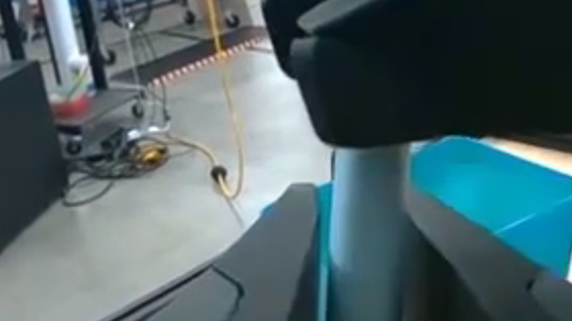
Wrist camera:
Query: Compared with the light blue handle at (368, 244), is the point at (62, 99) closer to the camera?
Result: No.
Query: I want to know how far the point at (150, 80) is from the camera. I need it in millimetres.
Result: Approx. 3906 millimeters.
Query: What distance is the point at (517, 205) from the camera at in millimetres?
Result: Approx. 473 millimeters.
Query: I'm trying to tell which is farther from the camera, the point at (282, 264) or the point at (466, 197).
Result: The point at (466, 197).
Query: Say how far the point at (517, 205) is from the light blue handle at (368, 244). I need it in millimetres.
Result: Approx. 418 millimeters.
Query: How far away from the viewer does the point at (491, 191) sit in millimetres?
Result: Approx. 495 millimeters.
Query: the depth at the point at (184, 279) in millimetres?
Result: Approx. 477 millimeters.
